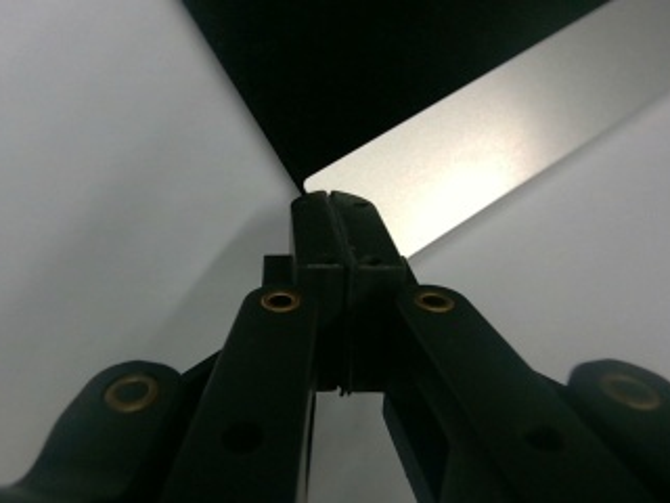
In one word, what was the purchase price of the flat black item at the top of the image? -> Unknown
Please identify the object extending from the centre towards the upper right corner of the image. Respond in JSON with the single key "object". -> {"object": "flat silver strip"}
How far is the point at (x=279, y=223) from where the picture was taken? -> Roughly 0.109 m.
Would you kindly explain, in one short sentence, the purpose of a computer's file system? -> A file system organises how data is stored and retrieved on a storage device.
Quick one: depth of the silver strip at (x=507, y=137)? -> Roughly 0.124 m.
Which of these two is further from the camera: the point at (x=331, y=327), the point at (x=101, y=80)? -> The point at (x=101, y=80).
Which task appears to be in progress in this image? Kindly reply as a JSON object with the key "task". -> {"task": "possibly reaching for or handling a flat silver and black item with the gripper"}
